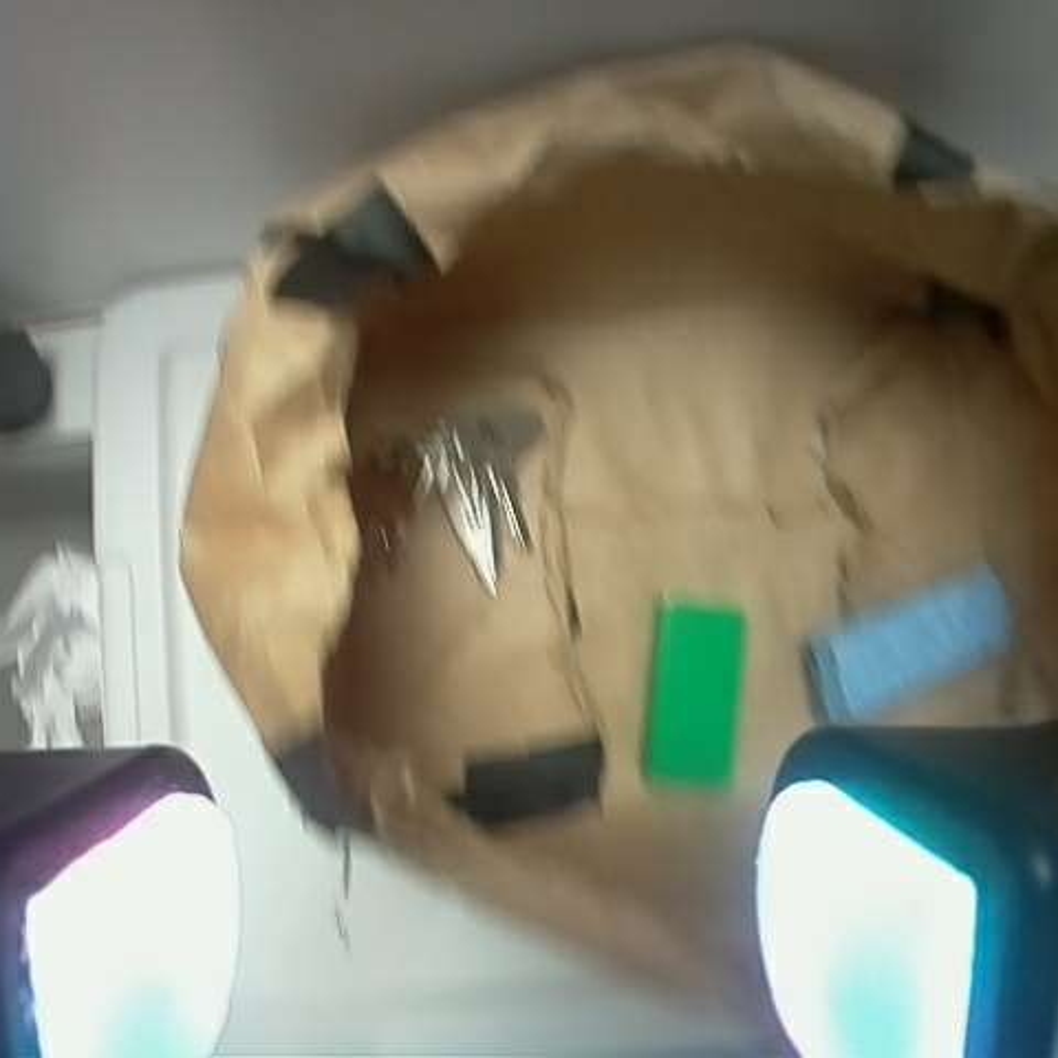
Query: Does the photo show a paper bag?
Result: yes
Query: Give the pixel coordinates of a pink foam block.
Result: pink foam block not visible
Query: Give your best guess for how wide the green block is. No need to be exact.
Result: 3 centimeters
